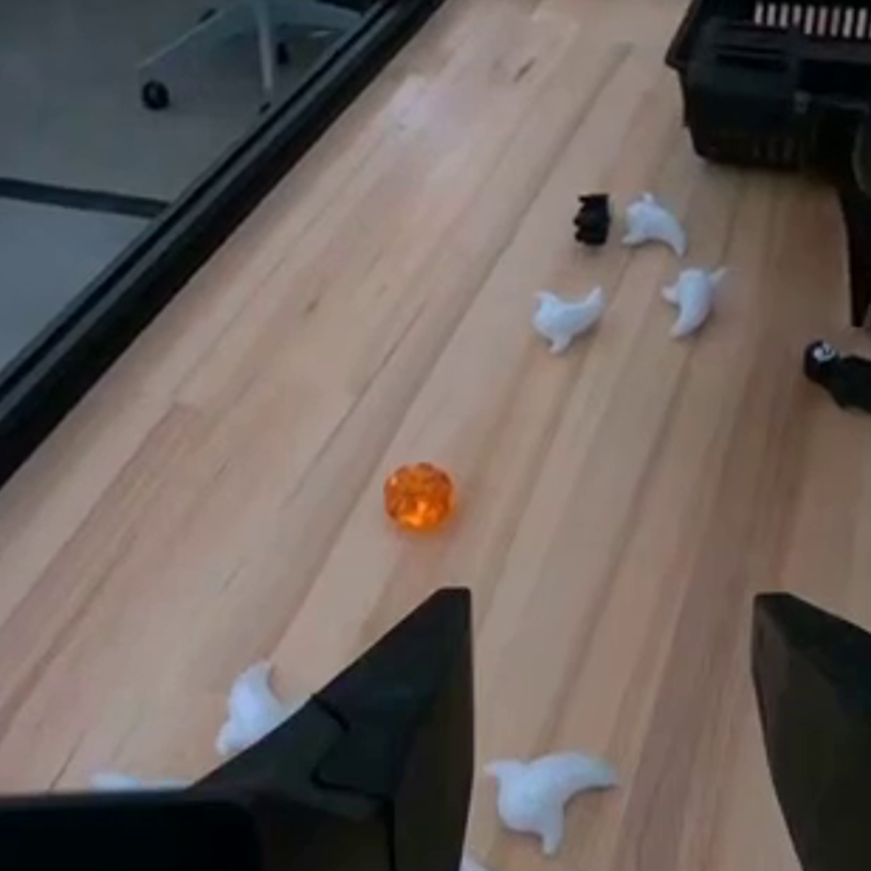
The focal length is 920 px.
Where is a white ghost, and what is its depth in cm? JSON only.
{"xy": [542, 782], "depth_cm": 23.7}
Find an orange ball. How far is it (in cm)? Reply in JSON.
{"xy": [415, 489], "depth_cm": 30.0}
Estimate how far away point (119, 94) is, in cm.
244.4
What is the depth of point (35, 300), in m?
1.848
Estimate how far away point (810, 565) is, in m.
0.281
